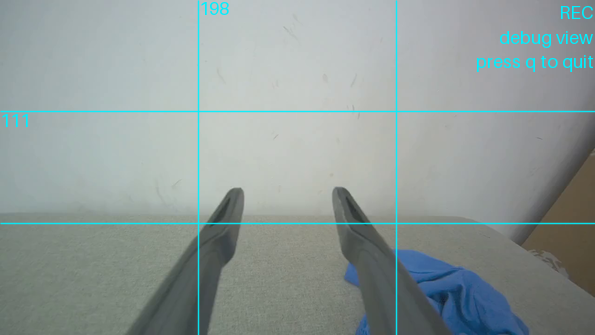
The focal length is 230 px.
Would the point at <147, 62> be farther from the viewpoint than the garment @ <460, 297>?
yes
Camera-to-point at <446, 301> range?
It's 8.7 inches away.
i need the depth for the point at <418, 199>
The depth is 26.3 inches.
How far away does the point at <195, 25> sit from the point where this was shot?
The camera is 14.8 inches from the point at <195, 25>.
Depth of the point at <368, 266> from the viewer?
The camera is 2.7 inches from the point at <368, 266>.
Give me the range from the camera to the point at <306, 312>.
About 9.8 inches.
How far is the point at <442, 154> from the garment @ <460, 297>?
My estimate is 19.4 inches.
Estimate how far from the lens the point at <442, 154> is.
24.3 inches, roughly.
